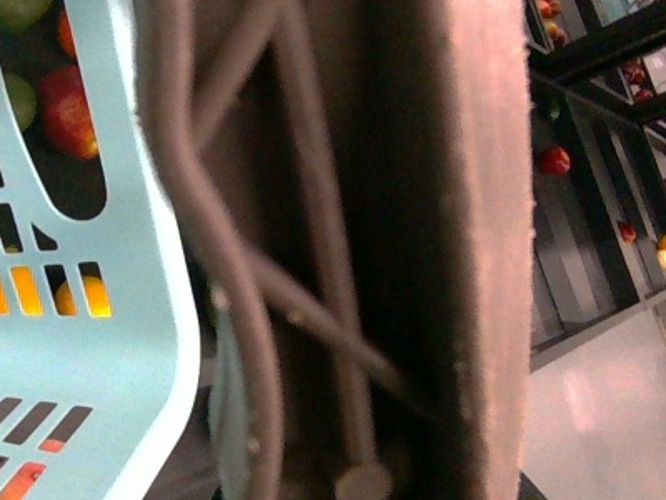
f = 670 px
camera to the spot at (82, 414) distance pls
I need it in metres.
Answer:
roughly 0.233 meters
Hey, which is nearer the camera, the spot at (30, 310) or the spot at (19, 447)?
Answer:
the spot at (19, 447)
Estimate, in the real 3D scene, the distance from the spot at (19, 447) to the spot at (39, 242). I need it in metres.
Answer:
roughly 0.075 meters
Where along the depth axis is the spot at (82, 267), counting from the camera? I need it in metres.
Answer:
roughly 0.245 meters
Depth reading at the spot at (39, 242)? I need it in metres.
Answer:
roughly 0.248 meters
What depth does the camera see the spot at (52, 302) at? I need it in metres.
Answer:
roughly 0.254 meters
What's the z-distance of the spot at (117, 284) from the camera? I need it in metres.
Answer:
roughly 0.241 meters
Tell me how far it is between the spot at (82, 414) and the spot at (52, 302). I need it in metres.
Answer:
roughly 0.048 meters
